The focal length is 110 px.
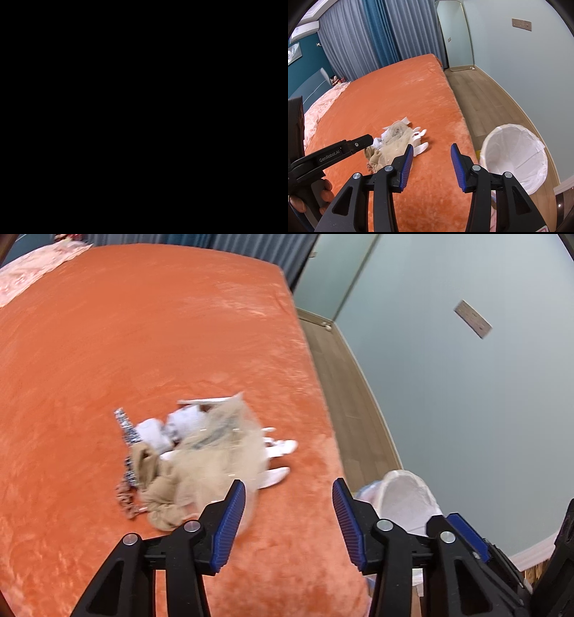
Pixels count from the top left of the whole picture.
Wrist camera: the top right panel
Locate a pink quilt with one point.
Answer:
(322, 107)

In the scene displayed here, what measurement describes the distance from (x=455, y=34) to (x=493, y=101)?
4.405ft

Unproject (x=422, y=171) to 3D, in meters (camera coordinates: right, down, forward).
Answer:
(-0.025, 0.155, 0.304)

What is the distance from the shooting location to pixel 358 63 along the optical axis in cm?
157.5

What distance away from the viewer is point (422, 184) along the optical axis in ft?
0.903

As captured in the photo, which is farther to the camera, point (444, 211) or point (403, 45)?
point (403, 45)

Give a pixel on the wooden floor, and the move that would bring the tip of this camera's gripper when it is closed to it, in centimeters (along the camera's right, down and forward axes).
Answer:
(481, 93), offset (62.8, -37.8, 115.3)

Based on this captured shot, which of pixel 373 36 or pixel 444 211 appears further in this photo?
pixel 373 36

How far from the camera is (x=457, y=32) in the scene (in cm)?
144.2

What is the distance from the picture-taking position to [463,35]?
1.476 metres

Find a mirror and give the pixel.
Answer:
(456, 35)

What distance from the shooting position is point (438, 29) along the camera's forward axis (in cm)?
139.5

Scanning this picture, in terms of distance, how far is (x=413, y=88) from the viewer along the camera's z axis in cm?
67.1

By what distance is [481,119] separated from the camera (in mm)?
995

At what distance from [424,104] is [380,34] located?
1.753 m

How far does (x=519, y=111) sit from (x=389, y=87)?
49.85 inches

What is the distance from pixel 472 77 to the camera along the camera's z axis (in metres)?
1.596

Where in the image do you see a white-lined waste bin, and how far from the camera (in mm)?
[515,155], 360 mm

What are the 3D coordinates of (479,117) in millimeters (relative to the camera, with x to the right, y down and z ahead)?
(474, -28, 1027)

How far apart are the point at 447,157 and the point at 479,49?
1781 mm

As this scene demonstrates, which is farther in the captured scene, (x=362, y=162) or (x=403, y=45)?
(x=403, y=45)
